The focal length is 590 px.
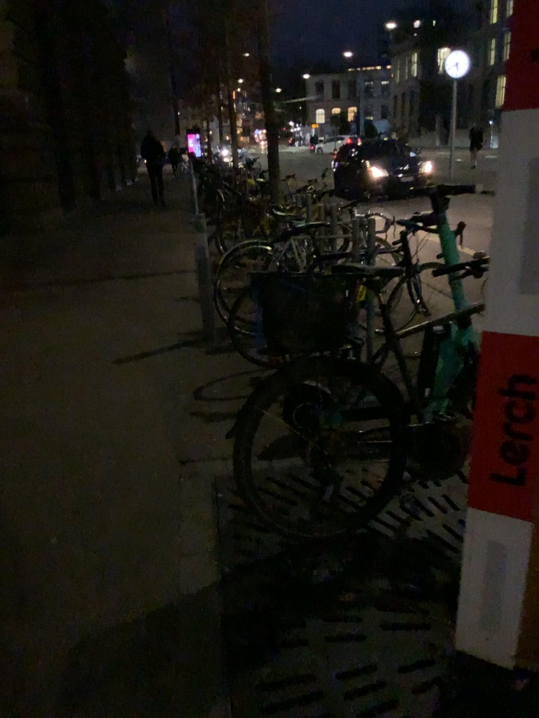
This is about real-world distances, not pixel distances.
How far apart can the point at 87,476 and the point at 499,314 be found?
2009 mm

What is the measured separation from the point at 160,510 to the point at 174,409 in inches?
37.8

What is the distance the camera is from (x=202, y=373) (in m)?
3.92

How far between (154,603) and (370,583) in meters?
0.74

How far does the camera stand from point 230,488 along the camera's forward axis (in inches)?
103

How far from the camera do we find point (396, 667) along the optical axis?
1.72 metres

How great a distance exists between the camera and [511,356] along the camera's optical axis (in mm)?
1443

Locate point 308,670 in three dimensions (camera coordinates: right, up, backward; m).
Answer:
(0.12, -0.92, -1.72)

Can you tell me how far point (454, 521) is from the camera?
2.37m

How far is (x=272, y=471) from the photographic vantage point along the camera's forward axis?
2609 millimetres

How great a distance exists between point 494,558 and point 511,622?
0.20 meters

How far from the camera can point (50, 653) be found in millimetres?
1769

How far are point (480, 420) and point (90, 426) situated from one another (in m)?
2.26

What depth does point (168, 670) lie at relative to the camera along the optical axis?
171 cm

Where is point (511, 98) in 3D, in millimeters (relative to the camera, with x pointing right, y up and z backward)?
(525, 548, -1286)

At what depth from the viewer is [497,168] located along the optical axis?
4.39 feet

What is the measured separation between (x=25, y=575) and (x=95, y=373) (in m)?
2.00

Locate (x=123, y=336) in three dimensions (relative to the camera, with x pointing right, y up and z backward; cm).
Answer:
(-113, 11, -462)
